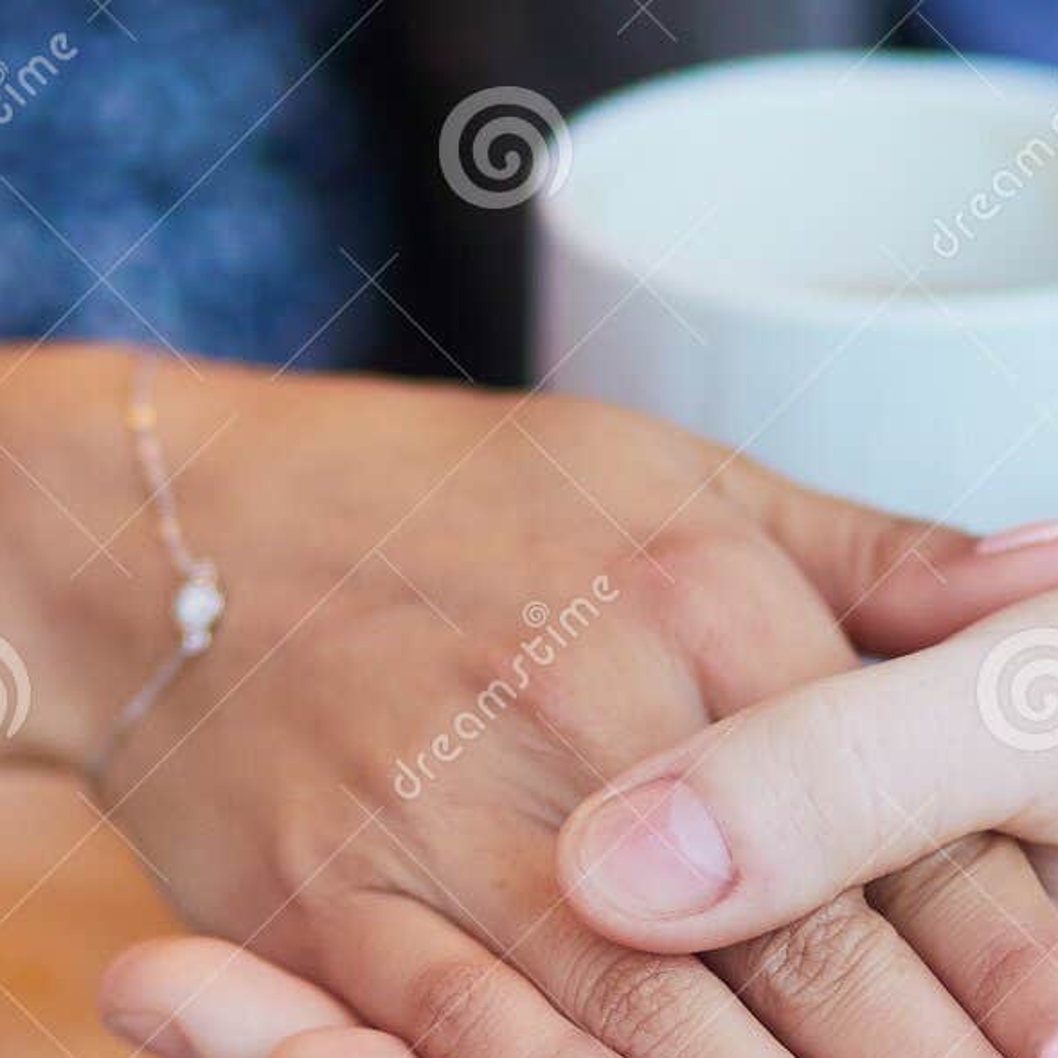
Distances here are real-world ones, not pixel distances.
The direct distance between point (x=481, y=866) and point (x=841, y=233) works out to 153 mm.
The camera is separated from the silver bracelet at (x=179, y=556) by 585 mm.
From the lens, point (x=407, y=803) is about 546 mm away.
